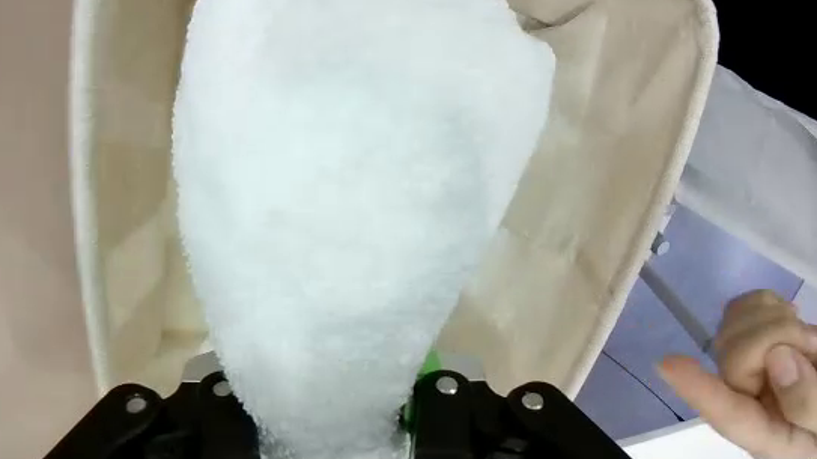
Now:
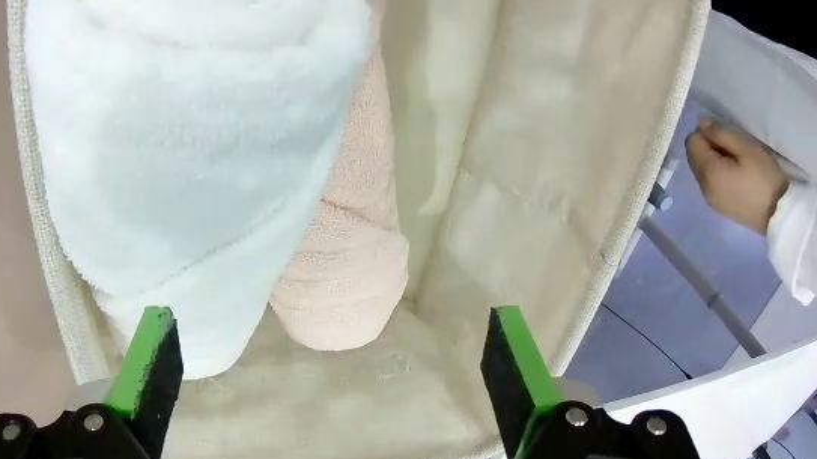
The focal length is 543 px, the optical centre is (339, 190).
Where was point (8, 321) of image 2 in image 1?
[20, 341]
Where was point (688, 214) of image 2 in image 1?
[685, 259]
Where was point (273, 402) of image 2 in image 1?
hidden
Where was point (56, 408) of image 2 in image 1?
[61, 431]
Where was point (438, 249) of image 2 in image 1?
hidden
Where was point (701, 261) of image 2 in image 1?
[696, 306]
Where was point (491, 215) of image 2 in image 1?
[501, 255]
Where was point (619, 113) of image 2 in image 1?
[627, 159]
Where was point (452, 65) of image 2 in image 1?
hidden
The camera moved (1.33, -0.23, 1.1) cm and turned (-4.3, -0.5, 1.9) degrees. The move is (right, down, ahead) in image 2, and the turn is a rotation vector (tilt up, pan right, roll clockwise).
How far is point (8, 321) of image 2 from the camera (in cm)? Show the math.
Same point in image 1: (20, 341)
Lens distortion: too large to triangulate
Estimated depth ≈ 30.7 cm
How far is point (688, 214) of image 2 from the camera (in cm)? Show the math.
Same point in image 1: (685, 259)
Lens distortion: too large to triangulate
Estimated depth ≈ 154.6 cm
